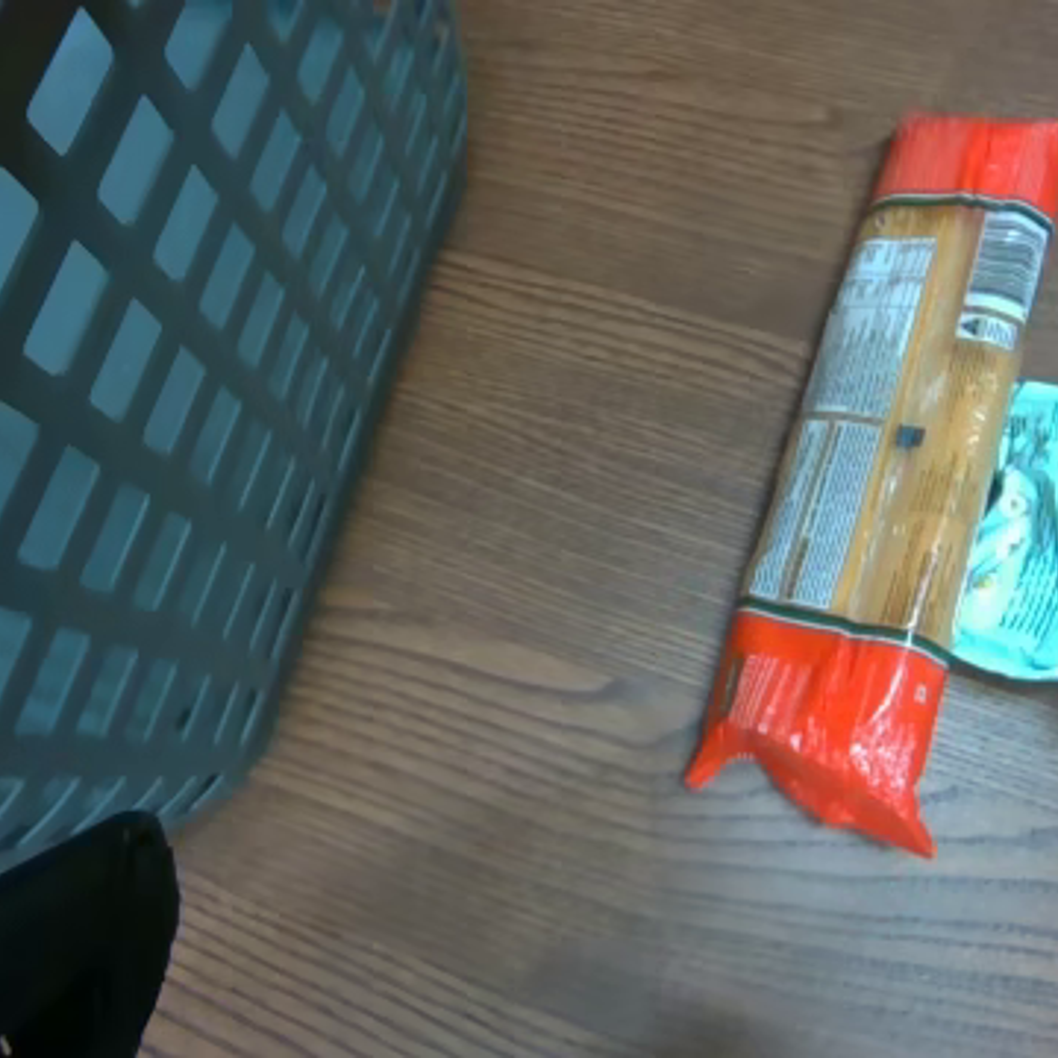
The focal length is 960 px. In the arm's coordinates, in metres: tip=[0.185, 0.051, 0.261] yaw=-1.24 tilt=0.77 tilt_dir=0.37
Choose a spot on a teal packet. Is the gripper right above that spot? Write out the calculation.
Teal packet: at (1056, 606)
Where the gripper would land: (681, 847)
Error right in the picture: about 0.134 m
Error up in the picture: about 0.082 m
Picture right, in the arm's axes = (cos(yaw), sin(yaw)) = (cos(-1.24), sin(-1.24)) = (0.325, -0.946)
Picture up, in the arm's axes = (-sin(yaw), cos(yaw)) = (0.946, 0.325)
Move = error right * picture right + error up * picture up = 0.134 * (0.325, -0.946) + 0.082 * (0.946, 0.325) = (0.121, -0.100) m
Goal = tip + move = (0.185, 0.051) + (0.121, -0.100) = (0.306, -0.049) m
Distance to move = sqrt(0.121^2 + (-0.100)^2) = 0.157 m
Lined up (within 0.02 m)? 0.157 >= 0.02, so no
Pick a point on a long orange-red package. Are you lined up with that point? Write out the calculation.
Long orange-red package: at (836, 662)
Where the gripper would land: (681, 847)
Error right in the picture: about 0.053 m
Error up in the picture: about 0.060 m
Picture right, in the arm's axes = (cos(yaw), sin(yaw)) = (cos(-1.24), sin(-1.24)) = (0.325, -0.946)
Picture up, in the arm's axes = (-sin(yaw), cos(yaw)) = (0.946, 0.325)
Move = error right * picture right + error up * picture up = 0.053 * (0.325, -0.946) + 0.060 * (0.946, 0.325) = (0.074, -0.031) m
Goal = tip + move = (0.185, 0.051) + (0.074, -0.031) = (0.259, 0.020) m
Distance to move = sqrt(0.074^2 + (-0.031)^2) = 0.080 m
Lined up (within 0.02 m)? 0.080 >= 0.02, so no
